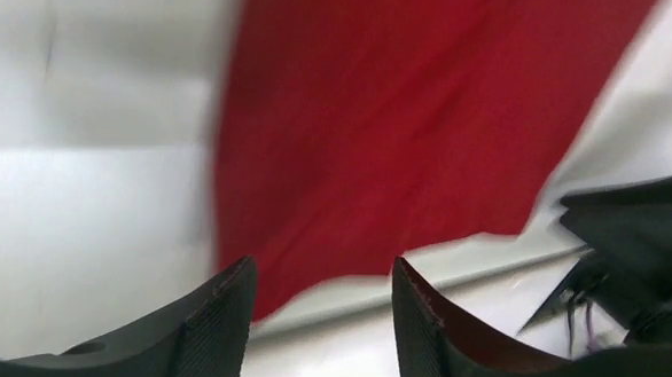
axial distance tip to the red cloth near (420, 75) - 8.7 centimetres
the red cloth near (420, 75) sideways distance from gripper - right: 4.0 centimetres
